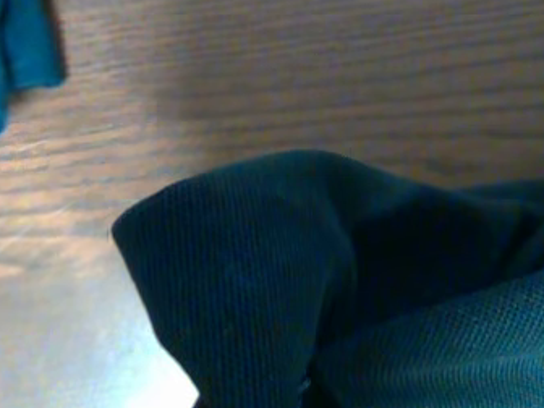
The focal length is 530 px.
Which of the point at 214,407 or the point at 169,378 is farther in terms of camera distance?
the point at 169,378

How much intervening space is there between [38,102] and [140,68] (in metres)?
0.06

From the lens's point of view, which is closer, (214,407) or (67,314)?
(214,407)

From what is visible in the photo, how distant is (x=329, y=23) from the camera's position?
12.17 inches

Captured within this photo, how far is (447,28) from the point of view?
0.31 metres

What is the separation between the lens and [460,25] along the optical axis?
12.33 inches

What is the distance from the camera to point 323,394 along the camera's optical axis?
7.8cm

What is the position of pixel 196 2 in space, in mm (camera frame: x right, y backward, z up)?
(-44, -306, 117)

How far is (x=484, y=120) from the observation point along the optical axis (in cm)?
31.2

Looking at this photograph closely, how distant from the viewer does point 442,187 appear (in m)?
0.31

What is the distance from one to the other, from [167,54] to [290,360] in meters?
0.25

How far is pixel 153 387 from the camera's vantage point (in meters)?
0.30

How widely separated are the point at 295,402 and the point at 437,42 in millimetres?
280

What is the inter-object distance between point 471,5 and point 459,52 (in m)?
0.03

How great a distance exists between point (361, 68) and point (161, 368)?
0.686ft

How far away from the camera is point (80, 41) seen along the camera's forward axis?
0.30 metres

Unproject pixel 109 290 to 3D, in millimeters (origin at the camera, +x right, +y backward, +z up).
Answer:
(-93, -299, -50)

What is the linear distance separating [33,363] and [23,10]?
0.634 feet

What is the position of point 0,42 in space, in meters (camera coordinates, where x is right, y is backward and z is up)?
(-0.136, -0.261, 0.081)

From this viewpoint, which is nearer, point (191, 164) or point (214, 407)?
point (214, 407)

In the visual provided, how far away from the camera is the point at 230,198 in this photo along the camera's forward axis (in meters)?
0.10
